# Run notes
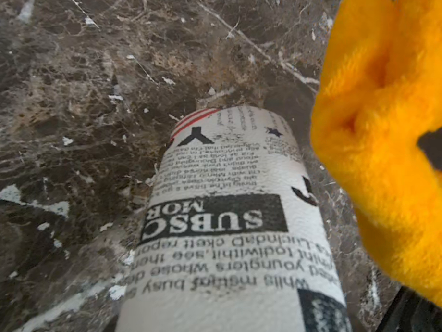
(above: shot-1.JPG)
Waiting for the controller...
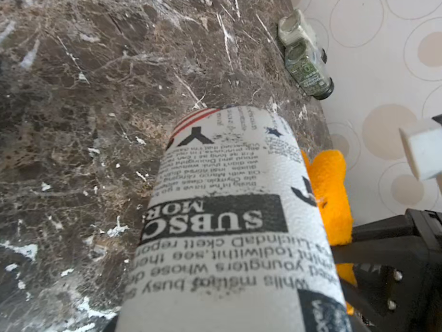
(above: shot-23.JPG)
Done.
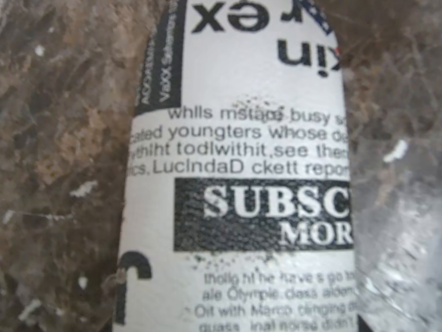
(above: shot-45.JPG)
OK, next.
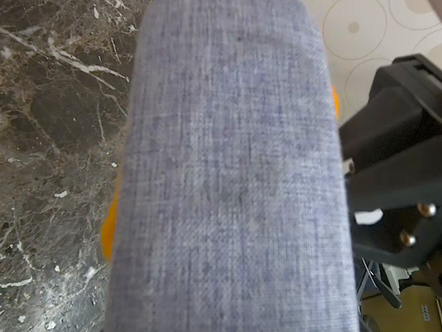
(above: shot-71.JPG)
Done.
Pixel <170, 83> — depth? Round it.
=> 9 centimeters
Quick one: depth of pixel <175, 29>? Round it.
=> 9 centimeters
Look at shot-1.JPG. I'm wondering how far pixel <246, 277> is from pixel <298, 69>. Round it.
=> 28 centimeters
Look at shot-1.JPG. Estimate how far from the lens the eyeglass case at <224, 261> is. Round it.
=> 8 centimeters
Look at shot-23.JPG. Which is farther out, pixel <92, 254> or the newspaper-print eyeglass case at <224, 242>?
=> pixel <92, 254>
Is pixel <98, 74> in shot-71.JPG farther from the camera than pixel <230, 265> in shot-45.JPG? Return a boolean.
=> true
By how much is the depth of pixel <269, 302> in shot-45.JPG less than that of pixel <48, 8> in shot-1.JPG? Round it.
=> 12 centimeters
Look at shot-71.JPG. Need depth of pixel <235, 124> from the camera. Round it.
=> 8 centimeters
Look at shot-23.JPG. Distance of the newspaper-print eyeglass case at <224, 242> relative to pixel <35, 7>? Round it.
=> 21 centimeters
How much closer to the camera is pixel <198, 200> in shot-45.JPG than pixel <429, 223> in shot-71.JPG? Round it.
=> 5 centimeters
